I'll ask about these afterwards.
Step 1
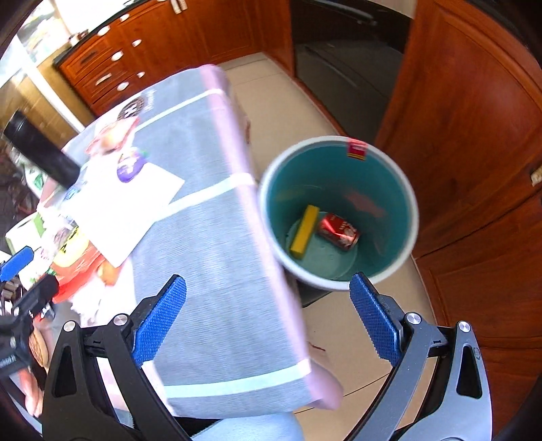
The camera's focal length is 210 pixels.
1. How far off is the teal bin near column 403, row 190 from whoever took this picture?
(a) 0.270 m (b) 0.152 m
a
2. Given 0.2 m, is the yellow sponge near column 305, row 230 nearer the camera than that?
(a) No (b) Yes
a
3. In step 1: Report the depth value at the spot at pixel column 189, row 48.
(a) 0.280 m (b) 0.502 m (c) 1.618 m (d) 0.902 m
d
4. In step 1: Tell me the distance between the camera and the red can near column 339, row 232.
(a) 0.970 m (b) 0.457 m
b
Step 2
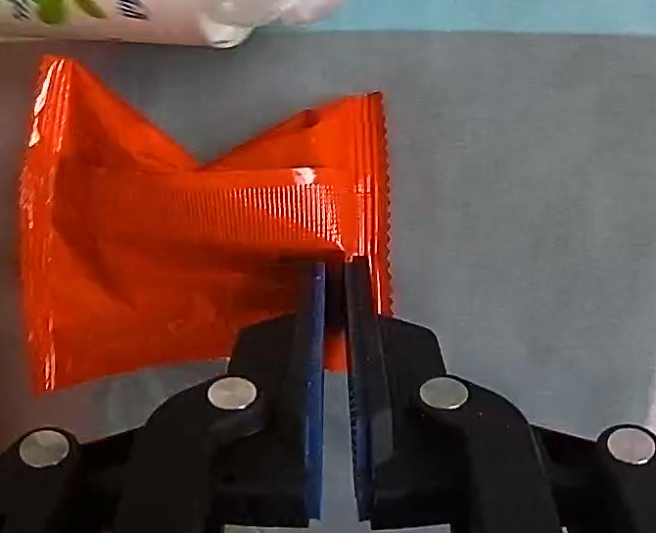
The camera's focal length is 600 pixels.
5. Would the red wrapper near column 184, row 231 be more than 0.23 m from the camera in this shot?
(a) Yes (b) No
b
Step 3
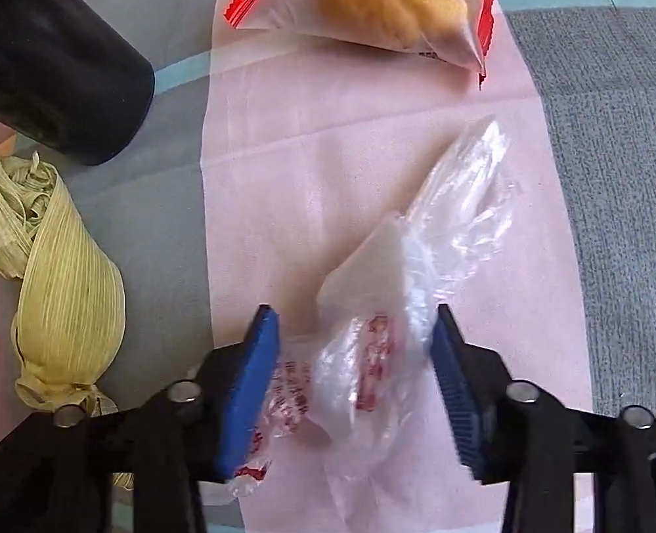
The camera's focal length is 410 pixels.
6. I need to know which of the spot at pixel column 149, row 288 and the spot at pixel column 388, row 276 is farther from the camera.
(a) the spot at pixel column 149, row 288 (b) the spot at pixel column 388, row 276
a
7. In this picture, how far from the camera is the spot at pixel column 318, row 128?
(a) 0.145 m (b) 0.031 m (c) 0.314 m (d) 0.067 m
a
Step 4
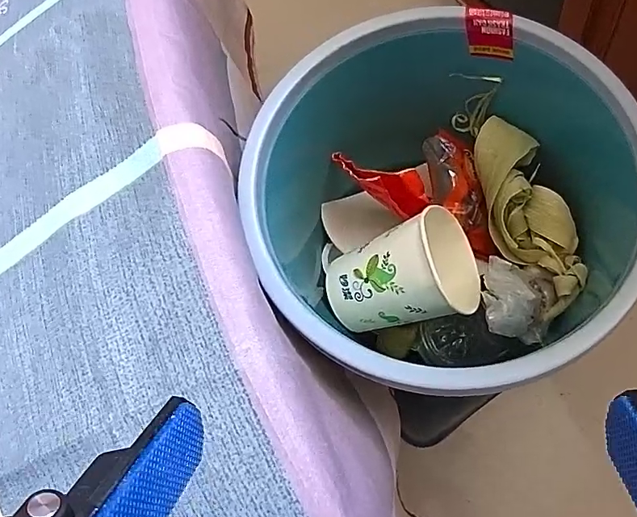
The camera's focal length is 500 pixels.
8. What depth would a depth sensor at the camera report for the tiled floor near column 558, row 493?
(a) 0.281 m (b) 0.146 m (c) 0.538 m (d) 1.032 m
c
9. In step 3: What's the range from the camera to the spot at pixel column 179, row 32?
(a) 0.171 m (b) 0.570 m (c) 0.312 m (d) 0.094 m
a
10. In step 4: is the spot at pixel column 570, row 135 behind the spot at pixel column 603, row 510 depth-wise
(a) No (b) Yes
a
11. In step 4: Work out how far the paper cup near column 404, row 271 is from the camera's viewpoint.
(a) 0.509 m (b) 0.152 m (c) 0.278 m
c
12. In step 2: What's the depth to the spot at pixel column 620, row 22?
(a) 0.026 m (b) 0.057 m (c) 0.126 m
c
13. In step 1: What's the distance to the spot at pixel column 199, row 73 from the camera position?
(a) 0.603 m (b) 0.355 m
b
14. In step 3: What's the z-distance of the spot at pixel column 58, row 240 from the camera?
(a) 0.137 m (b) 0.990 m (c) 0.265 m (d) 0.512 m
a
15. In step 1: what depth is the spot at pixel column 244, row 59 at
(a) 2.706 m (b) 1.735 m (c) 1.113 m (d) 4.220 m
c
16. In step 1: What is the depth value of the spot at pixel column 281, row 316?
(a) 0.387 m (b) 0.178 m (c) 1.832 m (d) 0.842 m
b
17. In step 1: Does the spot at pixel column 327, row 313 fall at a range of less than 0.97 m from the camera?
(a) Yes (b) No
a
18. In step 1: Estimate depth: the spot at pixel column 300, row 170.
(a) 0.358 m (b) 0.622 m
a
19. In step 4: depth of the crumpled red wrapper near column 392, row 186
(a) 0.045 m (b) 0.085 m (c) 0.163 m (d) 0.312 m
d
